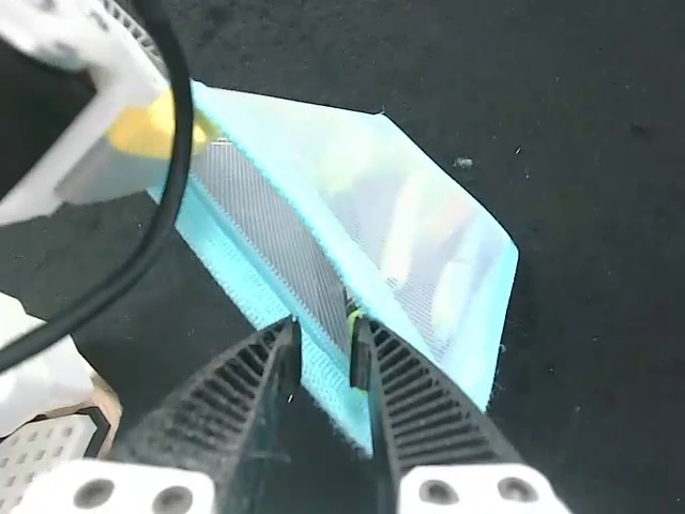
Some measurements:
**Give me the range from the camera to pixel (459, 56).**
approx. 0.34 metres

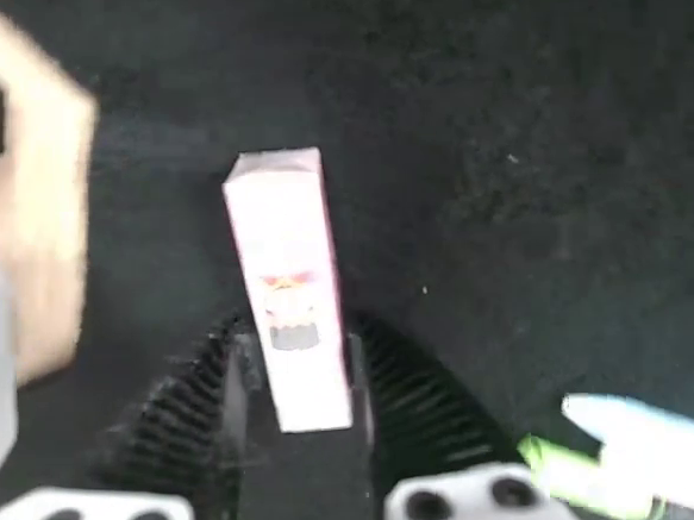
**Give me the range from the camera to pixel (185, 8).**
approx. 0.09 metres

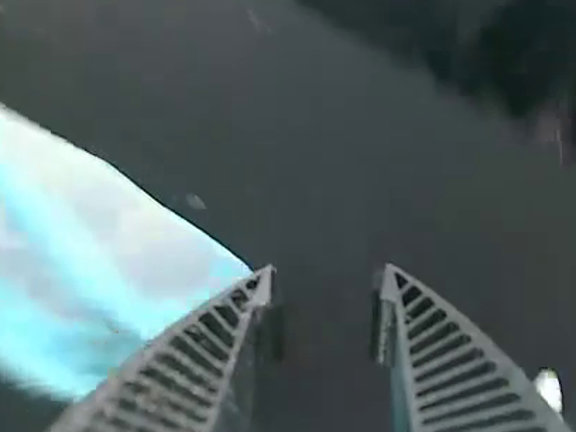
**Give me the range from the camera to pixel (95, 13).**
approx. 0.46 metres

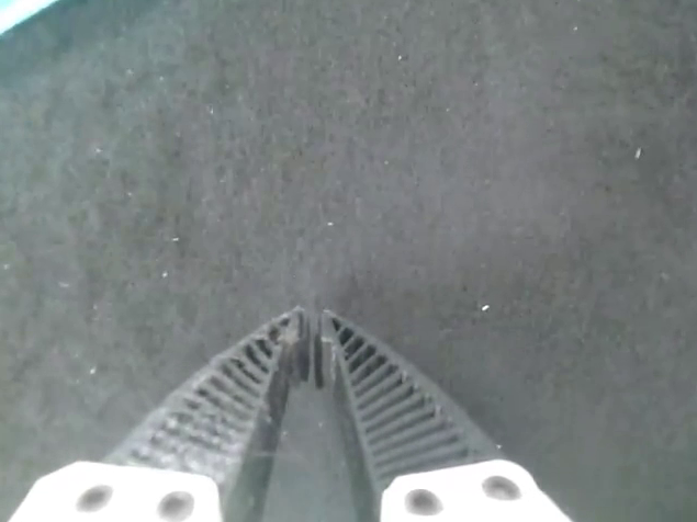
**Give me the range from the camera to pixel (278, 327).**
approx. 0.12 metres

